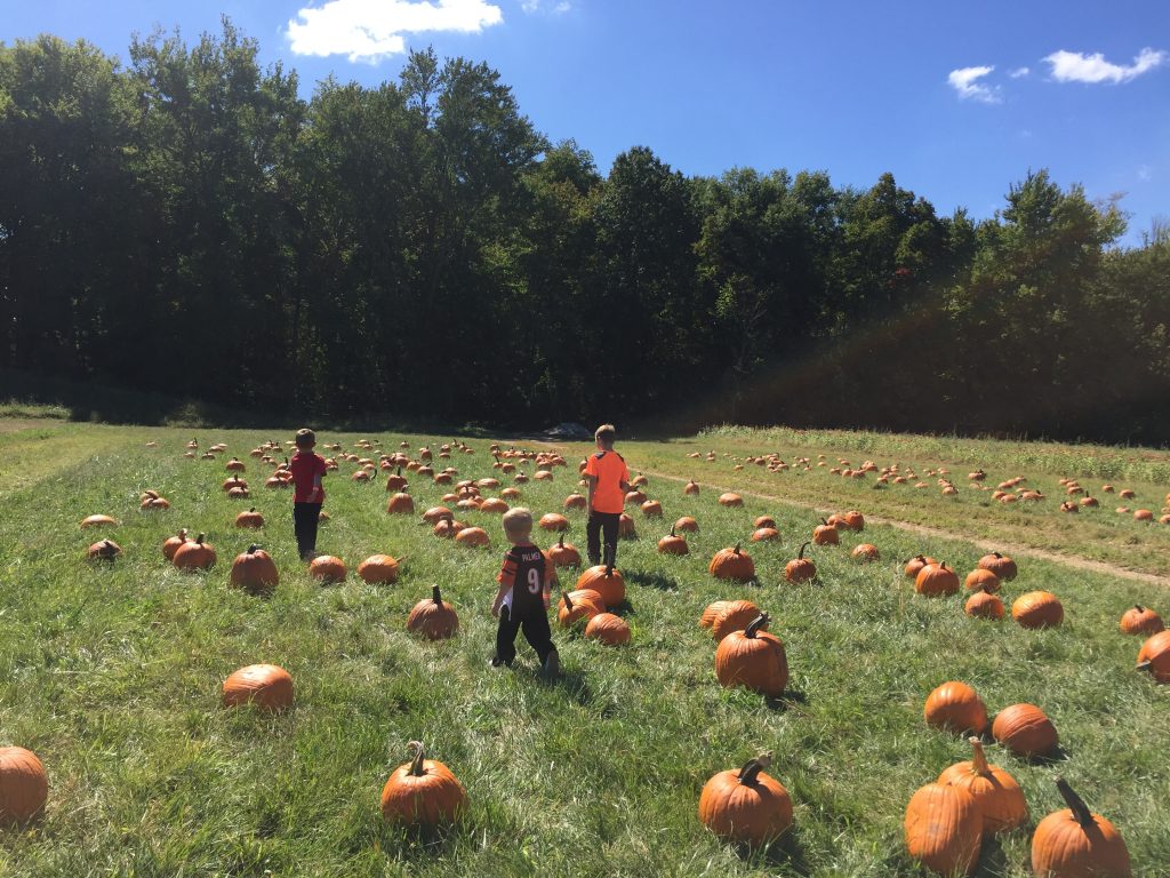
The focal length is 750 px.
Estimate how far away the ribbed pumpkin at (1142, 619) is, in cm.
625.8
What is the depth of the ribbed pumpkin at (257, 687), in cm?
421.9
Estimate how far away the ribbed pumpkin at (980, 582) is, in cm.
758.6
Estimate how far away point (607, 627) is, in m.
5.727
